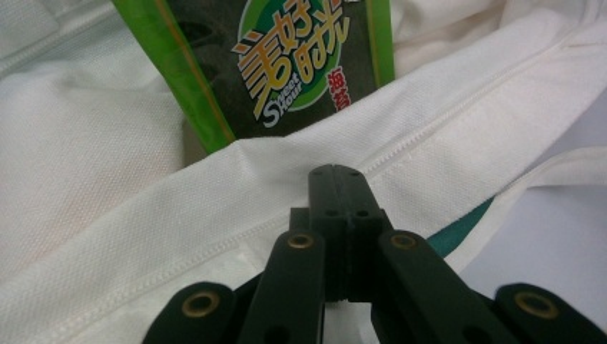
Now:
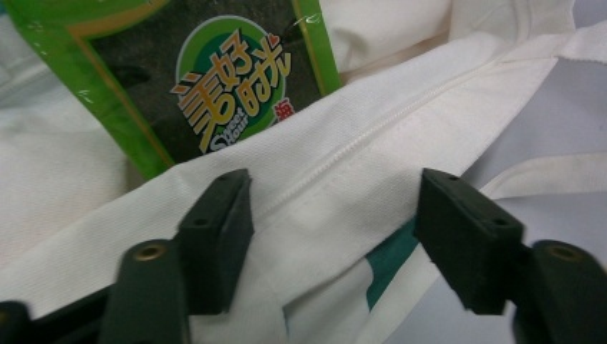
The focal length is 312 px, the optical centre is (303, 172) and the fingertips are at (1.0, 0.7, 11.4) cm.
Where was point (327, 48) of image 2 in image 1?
[386, 16]
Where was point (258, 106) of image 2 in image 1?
[312, 73]
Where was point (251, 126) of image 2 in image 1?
[303, 94]
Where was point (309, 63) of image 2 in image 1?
[366, 31]
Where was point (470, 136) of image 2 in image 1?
[536, 131]
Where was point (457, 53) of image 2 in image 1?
[522, 35]
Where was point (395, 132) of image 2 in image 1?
[460, 123]
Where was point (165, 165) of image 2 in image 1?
[222, 130]
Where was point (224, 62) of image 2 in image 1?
[285, 22]
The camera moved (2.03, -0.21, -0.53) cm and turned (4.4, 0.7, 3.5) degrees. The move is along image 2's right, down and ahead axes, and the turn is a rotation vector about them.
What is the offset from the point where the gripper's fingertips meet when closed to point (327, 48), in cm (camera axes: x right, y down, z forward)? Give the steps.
Same point in image 1: (386, 16)
Lens distortion: small
Corrected for the turn = (386, 16) rotated by (-4.4, -0.7, -3.5) degrees = (371, 41)
Shift in x = 371 - 327 = 44 px
Pixels from centre = 371 - 303 = 68 px
Depth = (focal length × move right - pixels from centre × move ahead) / shift = (312 × 2.03 - 68 × (-0.53)) / 44 = (633.36 - (-36.04)) / 44 = 669.4 / 44 = 15.2 cm
Right of the camera = (x - centre x) × depth / focal length = (327 - 303) × 15.2 / 312 = 1.2 cm
Down from the camera = (y - centre y) × depth / focal length = (48 - 172) × 15.2 / 312 = -6.0 cm
Offset = (right, down, depth) - fingertips = (1.2, -6.0, 15.2) - (1.0, 0.7, 11.4) = (0.2, -6.7, 3.8) cm
Between the fingers? no
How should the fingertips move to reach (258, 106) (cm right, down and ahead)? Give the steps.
Same point in image 1: (312, 73)
Lens distortion: small
Corrected for the turn = (312, 73) rotated by (-4.4, -0.7, -3.5) degrees = (303, 99)
Shift in x = 303 - 258 = 45 px
Pixels from centre = 303 - 303 = 0 px
Depth = (focal length × move right - pixels from centre × move ahead) / shift = (312 × 2.03 - 0 × (-0.53)) / 45 = (633.36 - 0) / 45 = 633.36 / 45 = 14.1 cm
Right of the camera = (x - centre x) × depth / focal length = (258 - 303) × 14.1 / 312 = -2.0 cm
Down from the camera = (y - centre y) × depth / focal length = (106 - 172) × 14.1 / 312 = -3.0 cm
Offset = (right, down, depth) - fingertips = (-2.0, -3.0, 14.1) - (1.0, 0.7, 11.4) = (-3.0, -3.7, 2.7) cm
Between the fingers? no
